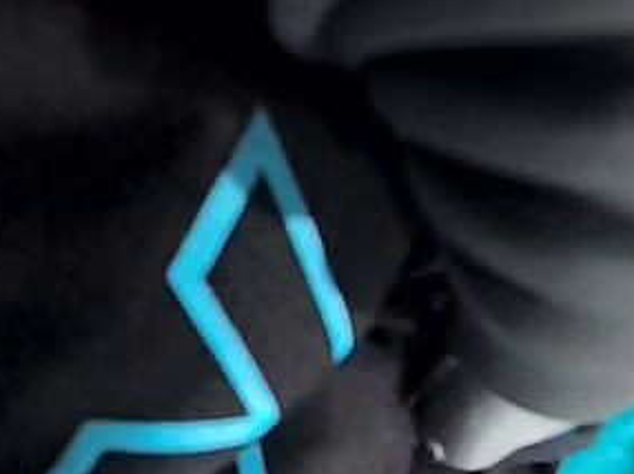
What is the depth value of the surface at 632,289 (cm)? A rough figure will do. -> 7 cm
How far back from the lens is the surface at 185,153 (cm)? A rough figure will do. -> 7 cm
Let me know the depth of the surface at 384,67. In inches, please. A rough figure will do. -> 3 in
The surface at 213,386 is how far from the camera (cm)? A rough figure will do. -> 7 cm
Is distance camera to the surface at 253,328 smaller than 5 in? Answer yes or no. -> yes
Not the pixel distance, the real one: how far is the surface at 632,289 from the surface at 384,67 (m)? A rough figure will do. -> 0.03 m
